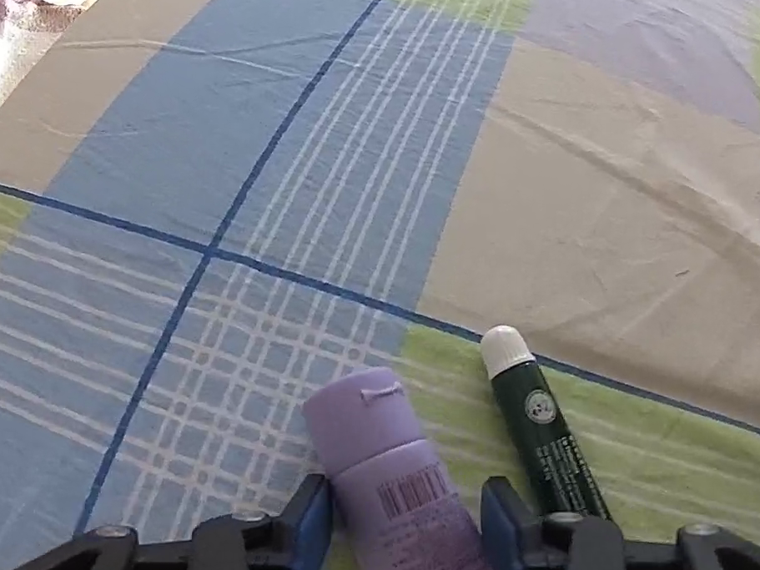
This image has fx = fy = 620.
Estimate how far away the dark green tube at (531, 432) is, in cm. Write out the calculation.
Real span ≈ 1.7 cm
Endpoints: (512, 442), (564, 417)
Span in pixels = √((564 − 512)² + (442 − 417)²) = 58 px
Distance from the camera = focal length × real span ÷ span in pixels = 620 × 1.7 ÷ 58 = 18.2 cm
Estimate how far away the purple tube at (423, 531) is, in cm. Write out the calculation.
Real span ≈ 2.9 cm
Endpoints: (358, 567), (465, 509)
Span in pixels = √((465 − 358)² + (567 − 509)²) = 122 px
Distance from the camera = focal length × real span ÷ span in pixels = 620 × 2.9 ÷ 122 = 14.7 cm
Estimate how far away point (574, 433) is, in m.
0.19
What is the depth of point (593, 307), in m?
0.22
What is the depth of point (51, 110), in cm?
22.3
